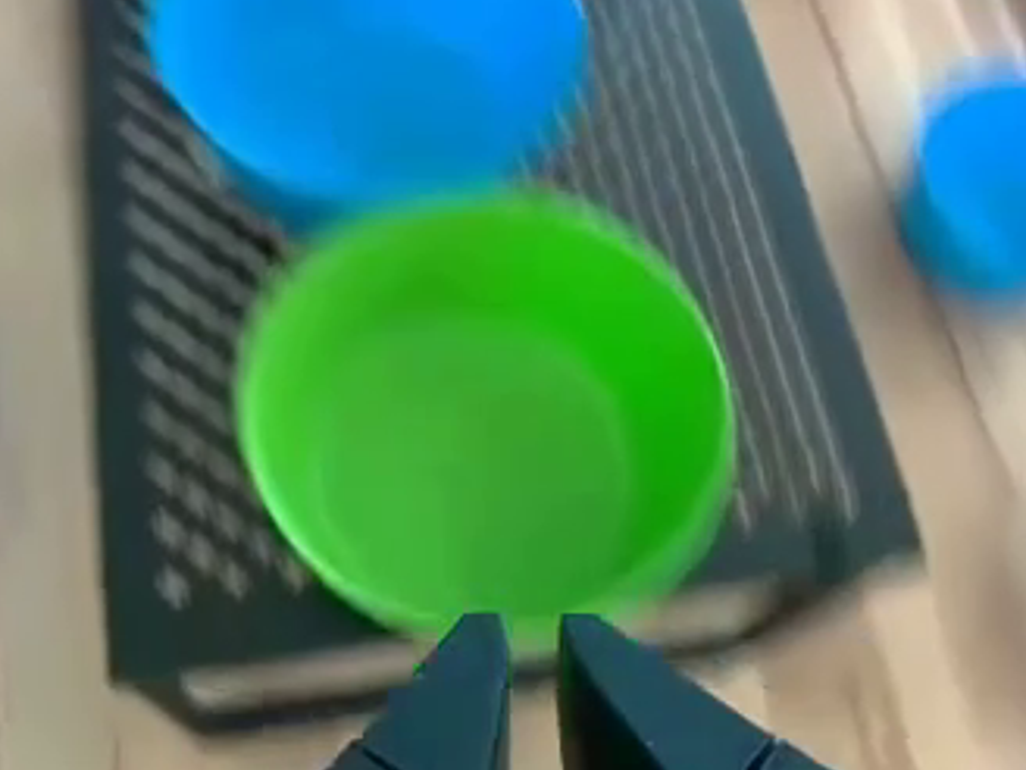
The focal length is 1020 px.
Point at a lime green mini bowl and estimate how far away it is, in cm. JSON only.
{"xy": [486, 405], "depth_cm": 28.6}
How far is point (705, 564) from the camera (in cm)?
28.4
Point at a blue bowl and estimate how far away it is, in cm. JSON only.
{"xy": [370, 57], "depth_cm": 31.6}
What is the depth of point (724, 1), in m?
0.355
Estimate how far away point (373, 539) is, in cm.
27.0
